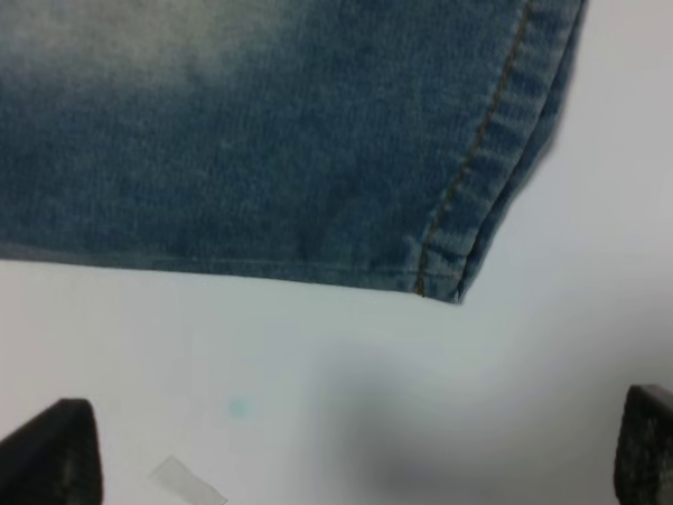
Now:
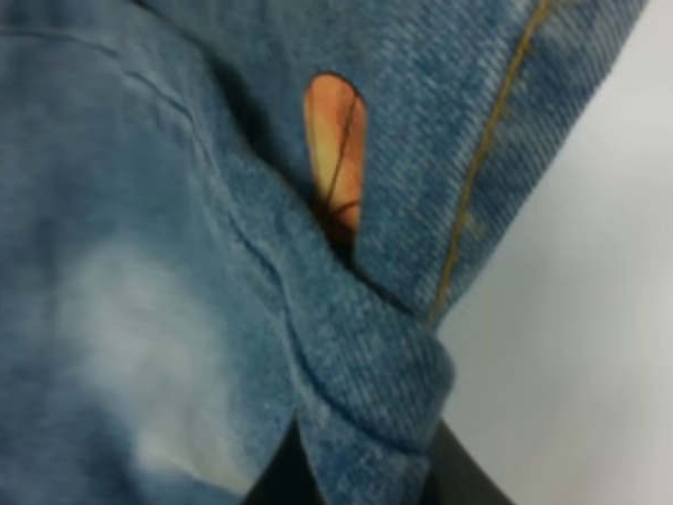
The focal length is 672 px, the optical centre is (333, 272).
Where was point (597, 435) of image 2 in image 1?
out of view
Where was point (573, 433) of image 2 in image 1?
out of view
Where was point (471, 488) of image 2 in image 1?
on the gripper
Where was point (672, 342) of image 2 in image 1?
out of view
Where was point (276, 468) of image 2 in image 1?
on the gripper
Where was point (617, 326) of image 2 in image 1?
out of view
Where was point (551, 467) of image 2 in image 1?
out of view
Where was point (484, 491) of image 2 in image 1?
on the gripper
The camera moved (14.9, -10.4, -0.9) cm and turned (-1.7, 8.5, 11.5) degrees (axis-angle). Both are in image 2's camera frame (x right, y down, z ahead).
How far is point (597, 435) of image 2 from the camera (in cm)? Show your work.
Match in image 1: out of view, so can't triangulate
Estimated depth: about 31.0 cm
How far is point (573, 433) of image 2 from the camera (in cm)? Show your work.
Match in image 1: out of view, so can't triangulate
Estimated depth: about 30.7 cm
